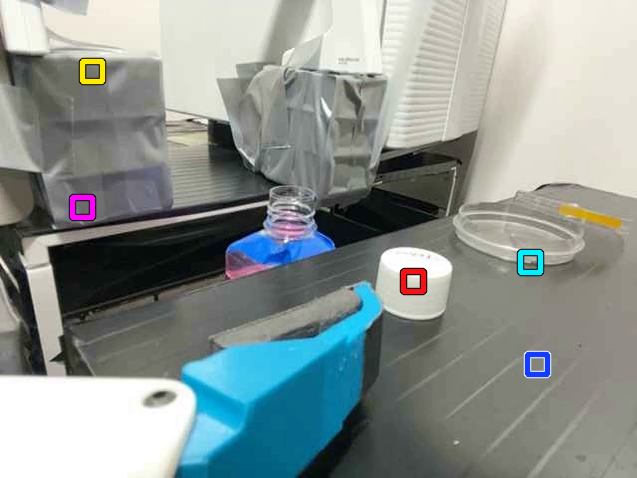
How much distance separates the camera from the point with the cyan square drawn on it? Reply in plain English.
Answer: It's roughly 314 millimeters from the lens.
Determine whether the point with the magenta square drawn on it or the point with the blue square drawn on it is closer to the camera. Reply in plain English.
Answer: The point with the blue square drawn on it, I think.
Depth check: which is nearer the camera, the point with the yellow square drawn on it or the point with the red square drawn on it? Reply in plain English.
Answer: That would be the point with the red square drawn on it.
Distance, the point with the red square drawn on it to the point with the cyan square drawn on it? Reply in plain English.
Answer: About 136 millimeters apart.
